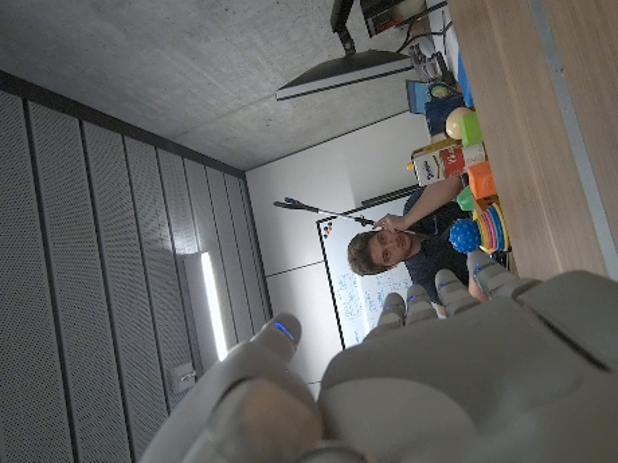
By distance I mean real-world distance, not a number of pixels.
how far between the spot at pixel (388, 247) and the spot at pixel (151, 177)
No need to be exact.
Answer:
about 1.4m
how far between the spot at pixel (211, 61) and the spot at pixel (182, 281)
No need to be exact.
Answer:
about 1.1m
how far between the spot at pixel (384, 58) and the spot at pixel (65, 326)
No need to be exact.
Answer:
about 1.5m
